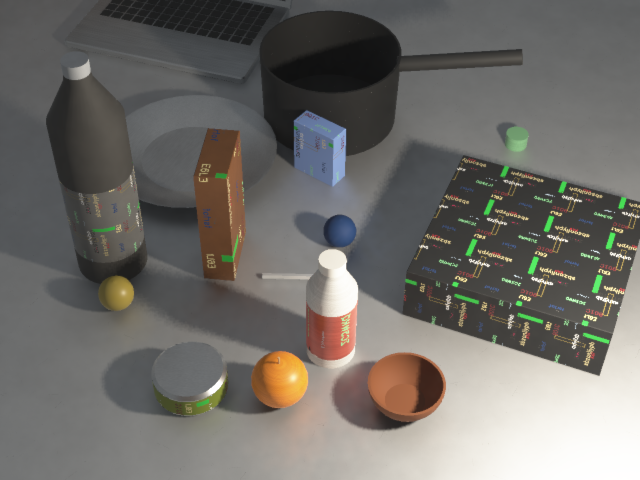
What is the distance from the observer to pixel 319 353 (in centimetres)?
121.6

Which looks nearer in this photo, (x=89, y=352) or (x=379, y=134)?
(x=89, y=352)

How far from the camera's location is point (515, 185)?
1.340 meters

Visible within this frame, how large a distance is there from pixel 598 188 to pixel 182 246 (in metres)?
0.574

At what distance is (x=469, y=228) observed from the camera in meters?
1.285

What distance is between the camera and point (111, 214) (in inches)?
48.84

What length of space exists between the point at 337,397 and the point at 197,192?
28.6 cm

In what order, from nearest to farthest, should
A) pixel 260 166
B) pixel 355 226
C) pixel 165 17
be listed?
pixel 355 226 < pixel 260 166 < pixel 165 17

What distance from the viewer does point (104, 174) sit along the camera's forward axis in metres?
1.196

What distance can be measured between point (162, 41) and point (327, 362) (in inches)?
27.16

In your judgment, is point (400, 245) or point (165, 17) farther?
point (165, 17)

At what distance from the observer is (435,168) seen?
58.25 inches

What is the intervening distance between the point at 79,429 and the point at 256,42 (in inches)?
29.28

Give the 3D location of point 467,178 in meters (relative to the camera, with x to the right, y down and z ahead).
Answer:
(0.189, -0.079, 1.349)

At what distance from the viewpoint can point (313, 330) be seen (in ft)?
3.919

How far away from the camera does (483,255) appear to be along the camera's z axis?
125.3 cm

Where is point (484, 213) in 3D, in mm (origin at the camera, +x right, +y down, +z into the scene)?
(204, -33, 1303)
